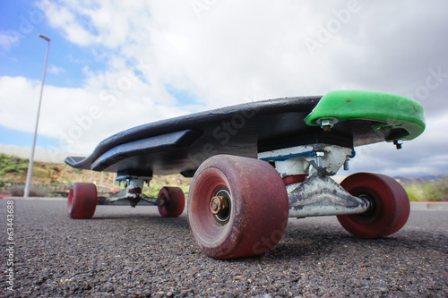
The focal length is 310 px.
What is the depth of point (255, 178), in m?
0.212
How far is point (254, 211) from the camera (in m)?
0.202
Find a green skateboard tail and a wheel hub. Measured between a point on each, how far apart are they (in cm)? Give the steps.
Green skateboard tail: pixel (372, 111), depth ≈ 24.3 cm
Wheel hub: pixel (220, 206), depth ≈ 22.9 cm
Gap in the image plane ≈ 13.7 cm
Depth gap = 24.3 - 22.9 = 1.4 cm
Total distance = √(gap in the image plane² + depth gap²) = √(13.7² + 1.4²) = 13.8 cm
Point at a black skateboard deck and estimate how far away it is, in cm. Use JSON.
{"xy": [251, 131], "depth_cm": 31.3}
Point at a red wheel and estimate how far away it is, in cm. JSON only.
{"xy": [236, 207], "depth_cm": 20.5}
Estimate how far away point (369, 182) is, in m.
0.324
